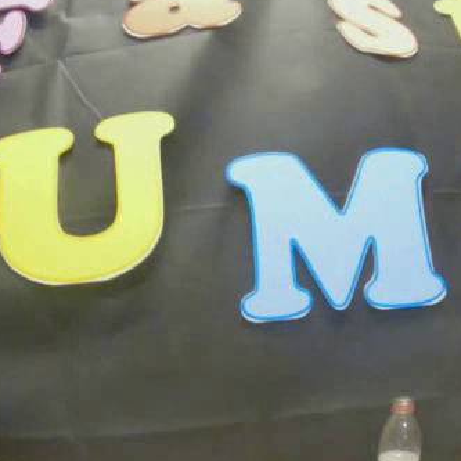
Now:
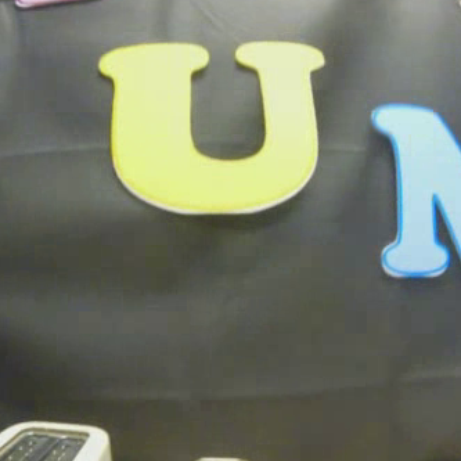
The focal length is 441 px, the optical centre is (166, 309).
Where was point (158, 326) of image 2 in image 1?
[44, 377]
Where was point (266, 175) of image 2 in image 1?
[119, 245]
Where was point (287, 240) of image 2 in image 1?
[151, 297]
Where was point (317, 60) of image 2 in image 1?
[168, 125]
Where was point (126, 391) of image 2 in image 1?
[24, 431]
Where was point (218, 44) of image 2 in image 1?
[82, 123]
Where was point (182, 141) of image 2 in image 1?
[50, 222]
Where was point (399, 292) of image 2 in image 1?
[263, 336]
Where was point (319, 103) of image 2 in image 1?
[173, 166]
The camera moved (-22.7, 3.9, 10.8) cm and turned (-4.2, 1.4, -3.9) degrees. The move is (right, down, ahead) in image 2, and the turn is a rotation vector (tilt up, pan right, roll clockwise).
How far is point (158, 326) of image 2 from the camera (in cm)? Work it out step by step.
Same point in image 1: (44, 377)
Lens distortion: too large to triangulate
Depth by eye: about 63.7 cm
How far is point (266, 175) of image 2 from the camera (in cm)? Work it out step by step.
Same point in image 1: (119, 245)
Lens distortion: too large to triangulate
Depth by eye: about 60.9 cm
